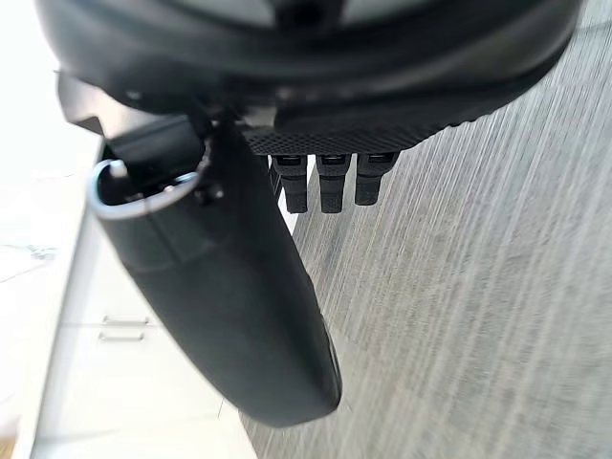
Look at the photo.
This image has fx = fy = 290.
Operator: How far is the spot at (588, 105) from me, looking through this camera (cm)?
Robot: 53.8cm.
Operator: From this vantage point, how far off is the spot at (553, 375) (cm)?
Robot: 50.1cm.
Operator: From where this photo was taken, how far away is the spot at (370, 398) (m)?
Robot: 0.785m.
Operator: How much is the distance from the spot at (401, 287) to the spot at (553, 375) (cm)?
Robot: 35.2cm.
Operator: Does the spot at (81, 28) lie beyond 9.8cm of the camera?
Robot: No.
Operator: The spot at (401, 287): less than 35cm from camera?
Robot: No.
